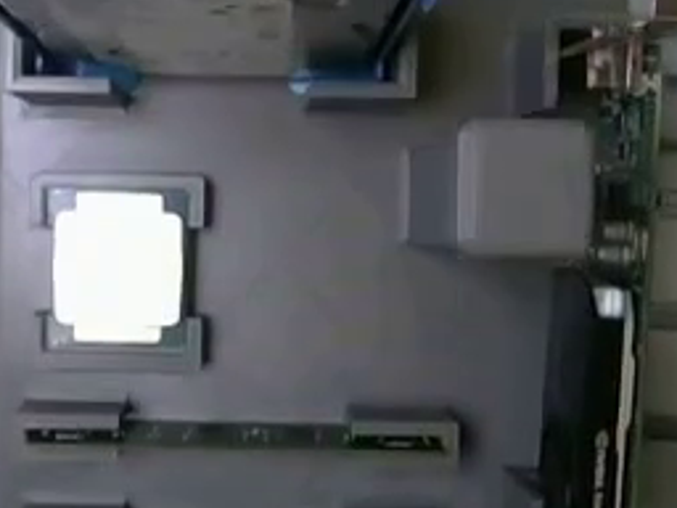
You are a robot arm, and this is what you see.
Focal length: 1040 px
camera range to the square processor at <122, 263>: 33.8 centimetres
camera range gap the grey holder at <302, 318> over pixel <625, 107>: 6.2 centimetres
the taller green expansion card at <606, 292>/pixel <249, 466> farther from lens: pixel <249, 466>
est. distance the grey holder at <302, 318> to the square processor at <122, 263>: 6.4 centimetres
depth of pixel <33, 75>: 31.9 centimetres
